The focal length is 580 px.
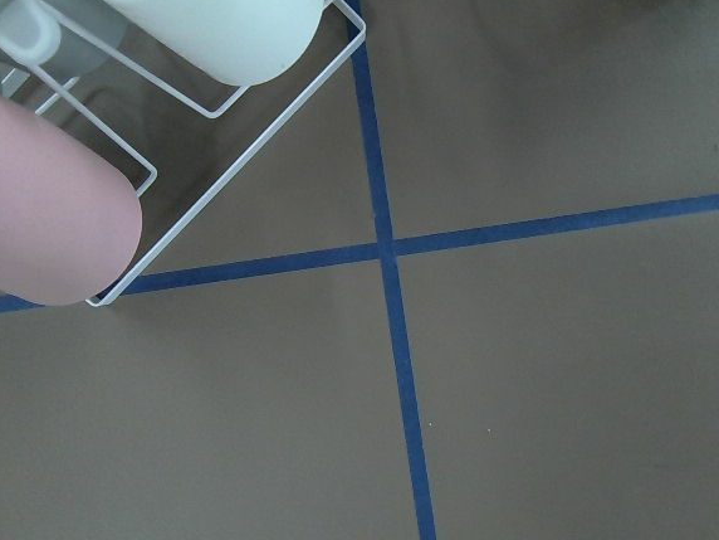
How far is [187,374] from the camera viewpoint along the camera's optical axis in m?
0.348

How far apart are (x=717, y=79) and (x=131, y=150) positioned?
351 mm

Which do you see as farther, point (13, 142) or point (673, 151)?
point (673, 151)

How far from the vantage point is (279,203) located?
1.142 ft

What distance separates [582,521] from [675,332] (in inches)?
4.94

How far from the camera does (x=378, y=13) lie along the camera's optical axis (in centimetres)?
34.7

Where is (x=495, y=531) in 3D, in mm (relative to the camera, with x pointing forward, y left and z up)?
(350, -81, -156)

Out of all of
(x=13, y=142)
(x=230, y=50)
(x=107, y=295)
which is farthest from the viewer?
(x=107, y=295)

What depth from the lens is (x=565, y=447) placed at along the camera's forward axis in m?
0.350

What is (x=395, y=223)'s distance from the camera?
34.9 cm

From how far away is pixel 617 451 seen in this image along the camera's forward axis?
1.150ft

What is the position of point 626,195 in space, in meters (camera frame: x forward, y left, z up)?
(0.350, -0.160, 0.044)

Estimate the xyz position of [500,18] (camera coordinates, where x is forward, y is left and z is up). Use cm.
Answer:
(34.8, -8.5, 15.1)

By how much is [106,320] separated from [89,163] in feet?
0.411

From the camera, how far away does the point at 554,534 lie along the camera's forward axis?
1.150ft

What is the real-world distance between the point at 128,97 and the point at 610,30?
0.291m

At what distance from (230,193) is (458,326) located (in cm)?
15.7

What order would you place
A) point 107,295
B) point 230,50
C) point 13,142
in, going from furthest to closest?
1. point 107,295
2. point 230,50
3. point 13,142

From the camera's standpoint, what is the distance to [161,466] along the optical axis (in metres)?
0.349

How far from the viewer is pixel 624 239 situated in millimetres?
350

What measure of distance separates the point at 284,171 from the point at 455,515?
22.8 cm

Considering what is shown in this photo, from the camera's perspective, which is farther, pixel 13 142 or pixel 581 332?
pixel 581 332
